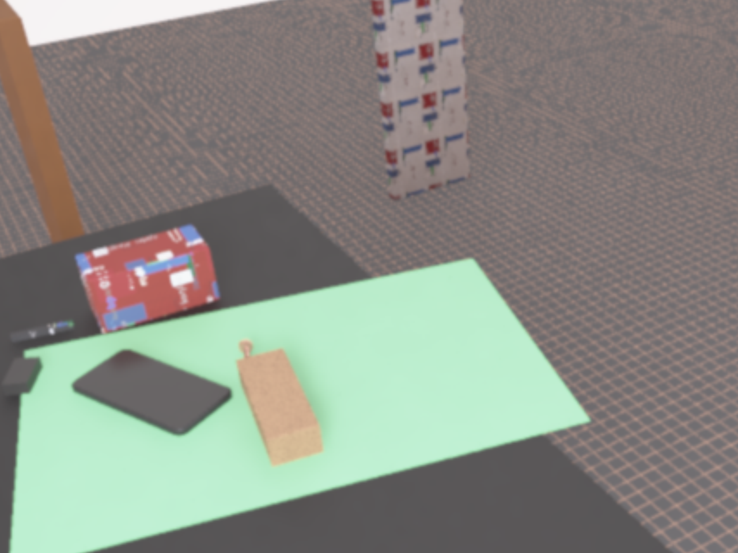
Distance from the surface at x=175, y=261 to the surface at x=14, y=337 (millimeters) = 179
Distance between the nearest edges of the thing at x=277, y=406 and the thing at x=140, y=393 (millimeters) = 10
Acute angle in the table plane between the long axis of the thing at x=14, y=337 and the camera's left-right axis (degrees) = 16
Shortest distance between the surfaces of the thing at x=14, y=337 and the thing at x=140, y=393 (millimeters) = 85
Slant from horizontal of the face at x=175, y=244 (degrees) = 0
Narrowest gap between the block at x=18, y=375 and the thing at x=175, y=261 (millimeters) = 70
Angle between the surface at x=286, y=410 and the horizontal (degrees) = 0
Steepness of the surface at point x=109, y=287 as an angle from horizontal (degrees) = 90
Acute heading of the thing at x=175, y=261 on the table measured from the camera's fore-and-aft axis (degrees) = 69
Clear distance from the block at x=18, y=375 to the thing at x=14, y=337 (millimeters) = 54
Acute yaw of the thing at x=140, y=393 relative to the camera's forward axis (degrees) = 51
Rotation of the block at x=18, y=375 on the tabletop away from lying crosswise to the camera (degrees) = 90
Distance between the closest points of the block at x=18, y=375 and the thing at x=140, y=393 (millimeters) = 39
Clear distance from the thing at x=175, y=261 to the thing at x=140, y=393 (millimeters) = 52
